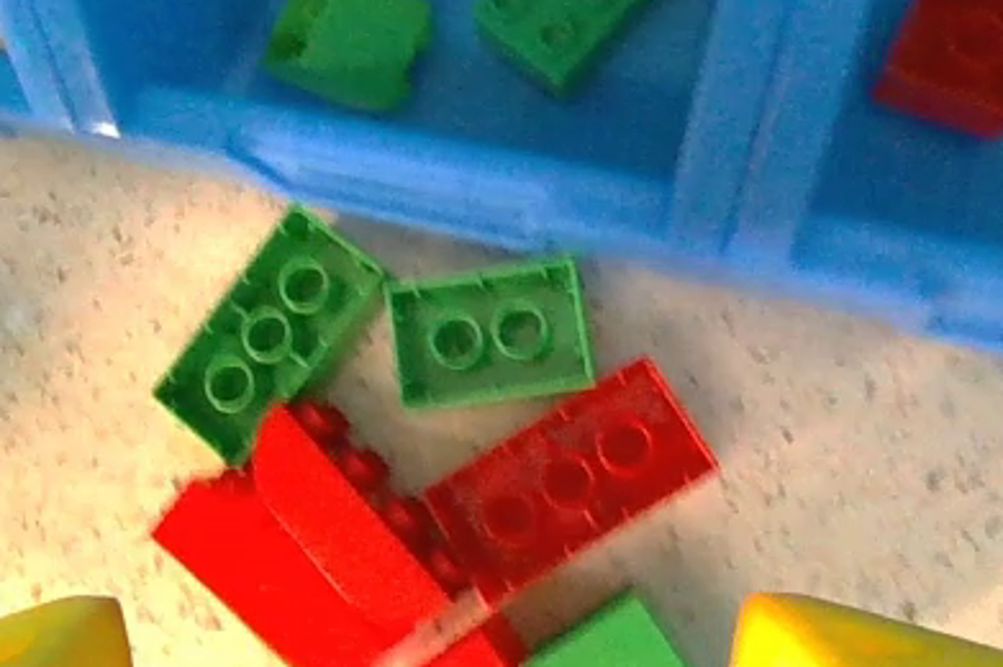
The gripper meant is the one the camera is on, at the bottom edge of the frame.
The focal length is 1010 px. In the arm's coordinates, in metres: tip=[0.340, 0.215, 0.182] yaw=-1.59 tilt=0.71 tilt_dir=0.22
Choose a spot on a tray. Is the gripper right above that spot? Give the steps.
Tray: pixel (360, 150)
Spot straight below the gripper: (553, 559)
Gap right in the picture ~ -0.037 m
Gap up in the picture ~ 0.090 m
Picture right, in the arm's axes = (cos(yaw), sin(yaw)) = (cos(-1.59), sin(-1.59)) = (-0.019, -1.000)
Picture up, in the arm's axes = (-sin(yaw), cos(yaw)) = (1.000, -0.019)
Move = gap right * picture right + gap up * picture up = -0.037 * (-0.019, -1.000) + 0.090 * (1.000, -0.019) = (0.091, 0.035) m
Goal = tip + move = (0.340, 0.215) + (0.091, 0.035) = (0.431, 0.250) m
Length of the move = sqrt(0.091**2 + 0.035**2) = 0.097 m
Lined up (within 0.02 m)? 0.097 >= 0.02, so no
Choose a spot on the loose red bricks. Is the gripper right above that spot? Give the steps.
Loose red bricks: pixel (565, 475)
Spot straight below the gripper: (553, 559)
Gap right in the picture ~ 0.003 m
Gap up in the picture ~ 0.019 m
Picture right, in the arm's axes = (cos(yaw), sin(yaw)) = (cos(-1.59), sin(-1.59)) = (-0.019, -1.000)
Picture up, in the arm's axes = (-sin(yaw), cos(yaw)) = (1.000, -0.019)
Move = gap right * picture right + gap up * picture up = 0.003 * (-0.019, -1.000) + 0.019 * (1.000, -0.019) = (0.019, -0.003) m
Goal = tip + move = (0.340, 0.215) + (0.019, -0.003) = (0.359, 0.212) m
Length of the move = sqrt(0.019**2 + (-0.003)**2) = 0.019 m
Lined up (within 0.02 m)? 0.019 < 0.02, so yes
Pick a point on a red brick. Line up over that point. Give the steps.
Red brick: pixel (970, 44)
Spot straight below the gripper: (553, 559)
Gap right in the picture ~ 0.103 m
Gap up in the picture ~ 0.115 m
Picture right, in the arm's axes = (cos(yaw), sin(yaw)) = (cos(-1.59), sin(-1.59)) = (-0.019, -1.000)
Picture up, in the arm's axes = (-sin(yaw), cos(yaw)) = (1.000, -0.019)
Move = gap right * picture right + gap up * picture up = 0.103 * (-0.019, -1.000) + 0.115 * (1.000, -0.019) = (0.113, -0.105) m
Goal = tip + move = (0.340, 0.215) + (0.113, -0.105) = (0.453, 0.110) m
Length of the move = sqrt(0.113**2 + (-0.105)**2) = 0.154 m
Lined up already (within 0.02 m)? 0.154 >= 0.02, so no
